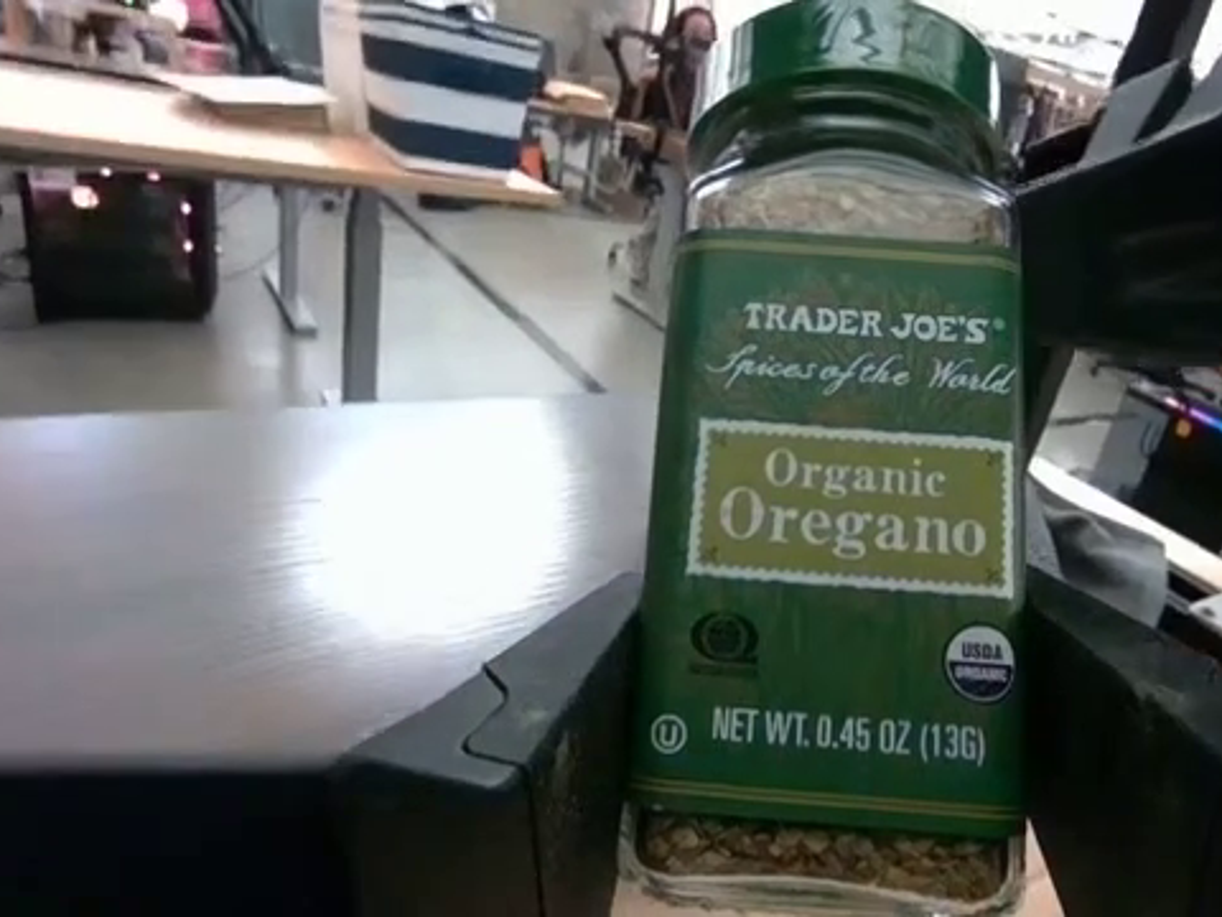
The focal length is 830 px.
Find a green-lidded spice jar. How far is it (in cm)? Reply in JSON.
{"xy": [828, 785], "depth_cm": 8.5}
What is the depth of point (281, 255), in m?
3.071
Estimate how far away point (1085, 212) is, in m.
0.143
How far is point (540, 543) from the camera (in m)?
0.305
